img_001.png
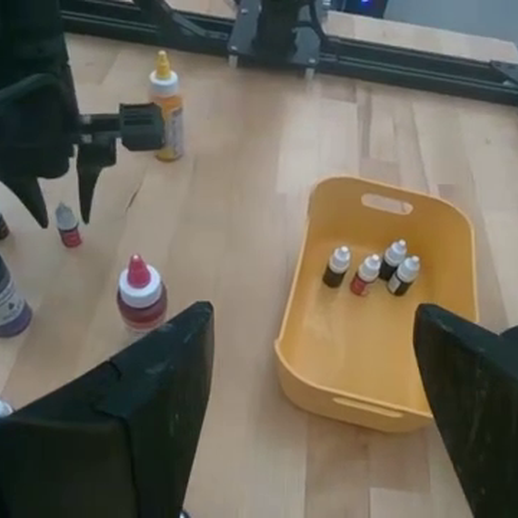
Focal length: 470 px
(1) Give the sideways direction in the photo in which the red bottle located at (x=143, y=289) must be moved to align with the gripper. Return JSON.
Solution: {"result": "right"}
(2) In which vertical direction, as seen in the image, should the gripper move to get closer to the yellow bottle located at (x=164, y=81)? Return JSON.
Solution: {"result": "up"}
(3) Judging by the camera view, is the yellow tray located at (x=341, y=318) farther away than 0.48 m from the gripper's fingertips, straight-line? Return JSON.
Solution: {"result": false}
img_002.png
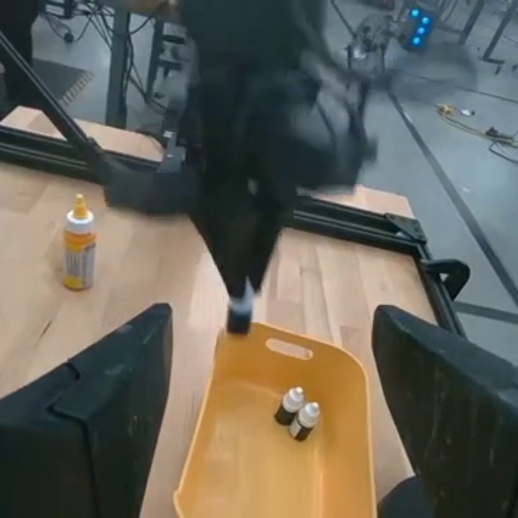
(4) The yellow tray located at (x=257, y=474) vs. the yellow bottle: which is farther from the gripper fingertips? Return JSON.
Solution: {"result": "yellow bottle"}
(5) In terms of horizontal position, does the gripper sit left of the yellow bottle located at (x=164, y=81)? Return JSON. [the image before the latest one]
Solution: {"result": false}
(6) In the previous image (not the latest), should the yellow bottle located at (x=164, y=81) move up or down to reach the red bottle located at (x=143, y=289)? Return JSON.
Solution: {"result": "down"}
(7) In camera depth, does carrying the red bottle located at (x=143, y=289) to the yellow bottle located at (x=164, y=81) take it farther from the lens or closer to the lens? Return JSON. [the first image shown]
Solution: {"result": "farther"}
